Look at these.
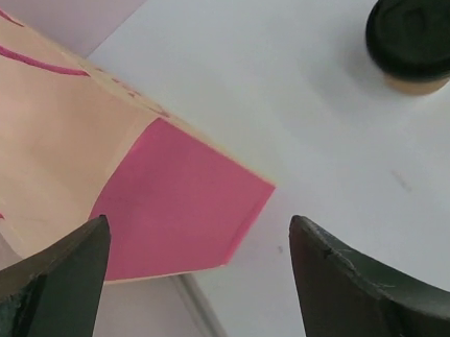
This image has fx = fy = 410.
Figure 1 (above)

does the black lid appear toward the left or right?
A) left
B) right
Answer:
B) right
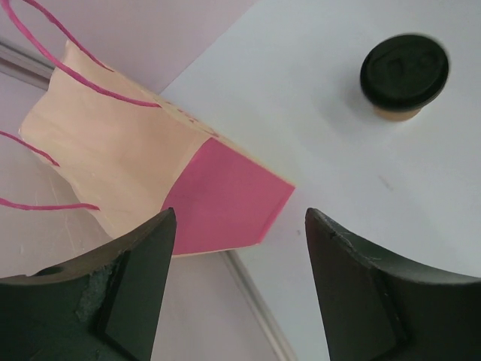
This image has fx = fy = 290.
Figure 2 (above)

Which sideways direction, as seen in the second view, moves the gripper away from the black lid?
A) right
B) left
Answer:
B) left
